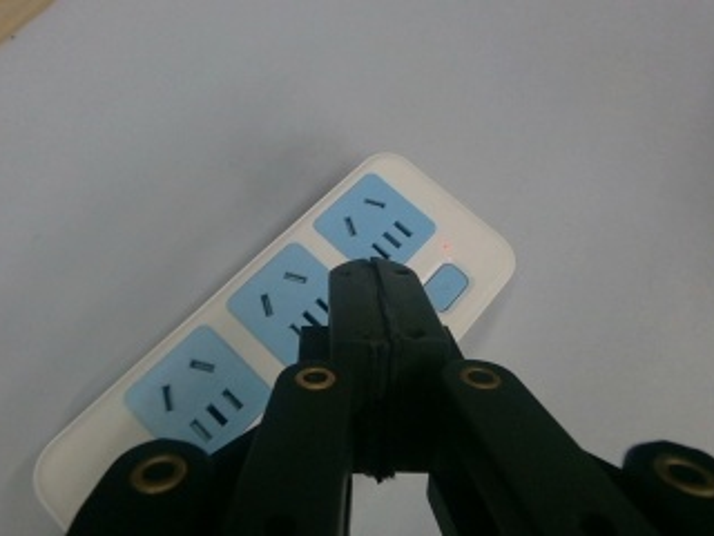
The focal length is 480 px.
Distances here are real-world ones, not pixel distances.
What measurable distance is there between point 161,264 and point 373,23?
0.170 meters

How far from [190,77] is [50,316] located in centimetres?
12.7

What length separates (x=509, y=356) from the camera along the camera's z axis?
0.198m

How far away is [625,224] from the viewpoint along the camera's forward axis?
23.3 cm

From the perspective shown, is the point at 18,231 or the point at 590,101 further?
the point at 590,101

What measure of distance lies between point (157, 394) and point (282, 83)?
159 millimetres

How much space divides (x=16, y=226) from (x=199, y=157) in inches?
3.12

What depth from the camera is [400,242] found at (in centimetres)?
17.6

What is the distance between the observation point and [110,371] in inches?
6.71

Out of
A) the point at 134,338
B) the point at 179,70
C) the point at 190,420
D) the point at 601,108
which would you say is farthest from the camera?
the point at 601,108

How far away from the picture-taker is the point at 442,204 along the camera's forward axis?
0.609ft

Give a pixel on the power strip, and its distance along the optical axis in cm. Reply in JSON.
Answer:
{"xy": [186, 367], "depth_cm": 14.8}

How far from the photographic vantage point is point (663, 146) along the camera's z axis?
0.256 m

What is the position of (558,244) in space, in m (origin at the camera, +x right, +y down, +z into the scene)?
(0.089, -0.011, 0.222)

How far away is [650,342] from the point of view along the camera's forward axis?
211 mm

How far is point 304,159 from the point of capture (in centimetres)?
21.8

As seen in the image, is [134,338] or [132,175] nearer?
[134,338]

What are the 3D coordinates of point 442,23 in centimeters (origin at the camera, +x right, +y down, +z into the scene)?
(4.6, -13.3, 26.6)

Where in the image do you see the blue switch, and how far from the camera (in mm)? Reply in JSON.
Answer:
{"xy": [451, 286], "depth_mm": 173}
